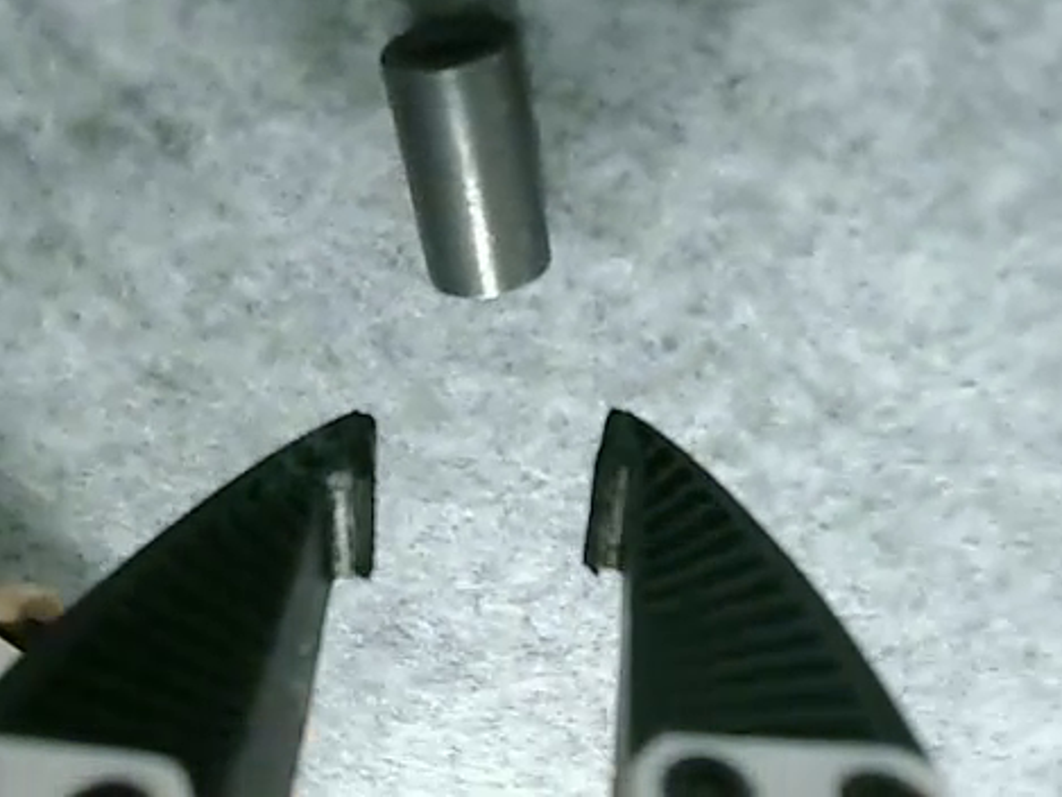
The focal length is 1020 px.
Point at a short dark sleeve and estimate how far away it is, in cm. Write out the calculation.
Position in the image: (467, 155)
Edges: (442, 15), (502, 292)
Size in the image = √((502 − 442)² + (292 − 15)²) = 283 px
Actual size ≈ 3.8 cm
Distance from the camera = focal length × actual size / size in the image = 1020 × 3.8 / 283 = 13.7 cm
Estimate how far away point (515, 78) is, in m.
0.129
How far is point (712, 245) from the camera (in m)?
0.146
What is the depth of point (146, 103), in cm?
15.3
